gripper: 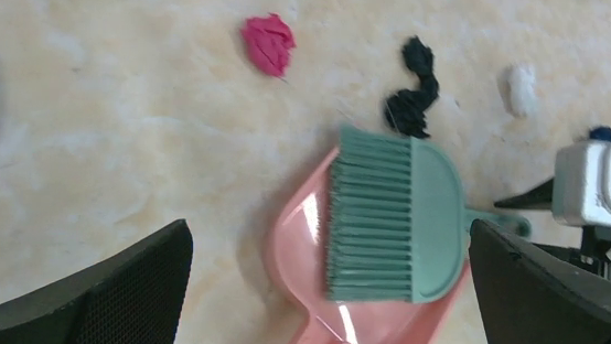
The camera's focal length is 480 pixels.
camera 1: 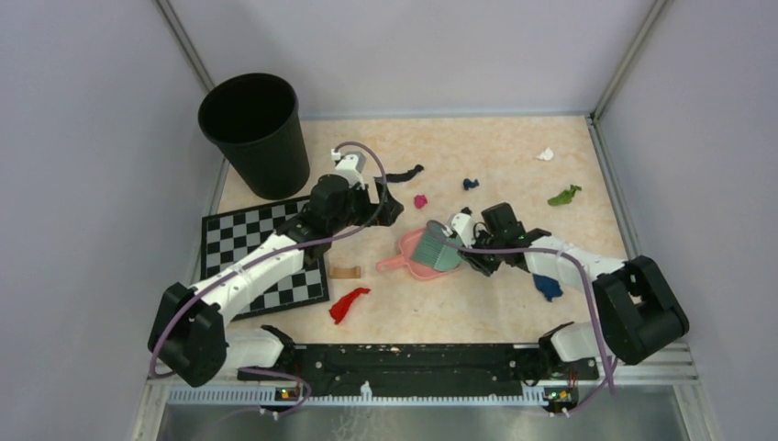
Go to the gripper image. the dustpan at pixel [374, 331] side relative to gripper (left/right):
right
